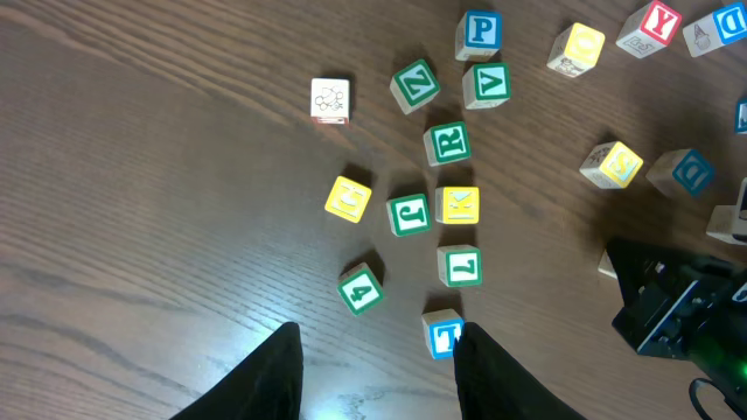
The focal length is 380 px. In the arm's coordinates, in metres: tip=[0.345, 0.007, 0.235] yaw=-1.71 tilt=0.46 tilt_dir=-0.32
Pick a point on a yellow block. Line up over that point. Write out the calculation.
Yellow block: pixel (346, 202)
Going straight down, the gripper lands at: (350, 247)
Error right in the picture ≈ -0.005 m
Error up in the picture ≈ 0.040 m
Picture right, in the arm's axes = (cos(yaw), sin(yaw)) = (cos(-1.71), sin(-1.71)) = (-0.139, -0.990)
Picture up, in the arm's axes = (-sin(yaw), cos(yaw)) = (0.990, -0.139)
Move = error right × picture right + error up × picture up = -0.005 × (-0.139, -0.990) + 0.040 × (0.990, -0.139) = (0.040, -0.001) m
Goal = tip + move = (0.345, 0.007) + (0.040, -0.001) = (0.385, 0.006) m
Distance to move = √(0.040² + (-0.001)²) = 0.040 m
Lined up before the move (within 0.02 m)? 0.040 ≥ 0.02, so no
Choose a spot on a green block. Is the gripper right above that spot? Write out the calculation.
Green block: pixel (409, 211)
Going straight down, the gripper lands at: (350, 247)
Error right in the picture ≈ 0.046 m
Error up in the picture ≈ 0.033 m
Picture right, in the arm's axes = (cos(yaw), sin(yaw)) = (cos(-1.71), sin(-1.71)) = (-0.139, -0.990)
Picture up, in the arm's axes = (-sin(yaw), cos(yaw)) = (0.990, -0.139)
Move = error right × picture right + error up × picture up = 0.046 × (-0.139, -0.990) + 0.033 × (0.990, -0.139) = (0.026, -0.050) m
Goal = tip + move = (0.345, 0.007) + (0.026, -0.050) = (0.371, -0.043) m
Distance to move = √(0.026² + (-0.050)²) = 0.056 m
Lined up (within 0.02 m)? 0.056 ≥ 0.02, so no
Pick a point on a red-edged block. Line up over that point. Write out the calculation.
Red-edged block: pixel (649, 29)
Going straight down, the gripper lands at: (350, 247)
Error right in the picture ≈ 0.251 m
Error up in the picture ≈ 0.190 m
Picture right, in the arm's axes = (cos(yaw), sin(yaw)) = (cos(-1.71), sin(-1.71)) = (-0.139, -0.990)
Picture up, in the arm's axes = (-sin(yaw), cos(yaw)) = (0.990, -0.139)
Move = error right × picture right + error up × picture up = 0.251 × (-0.139, -0.990) + 0.190 × (0.990, -0.139) = (0.153, -0.275) m
Goal = tip + move = (0.345, 0.007) + (0.153, -0.275) = (0.498, -0.268) m
Distance to move = √(0.153² + (-0.275)²) = 0.315 m
Lined up before the move (within 0.02 m)? 0.315 ≥ 0.02, so no
